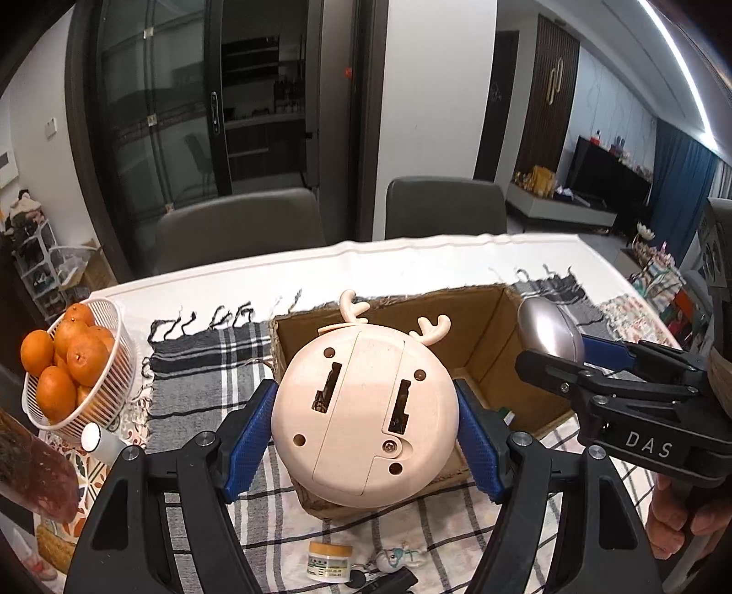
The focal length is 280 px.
Q: What's the z-distance of the cream antlered gadget at x=363, y=411 from the camera? Give it in inches.
A: 3.5 inches.
Q: What's the z-distance of the spot at pixel x=234, y=133 from the camera? Give it in inches.
A: 93.2 inches.
Q: What's the z-distance of the spot at pixel x=207, y=145 from the camera? Give it in inches.
A: 40.2 inches.
Q: What's the z-distance of the spot at pixel x=147, y=287 from the camera? Give it in inches.
A: 18.0 inches.
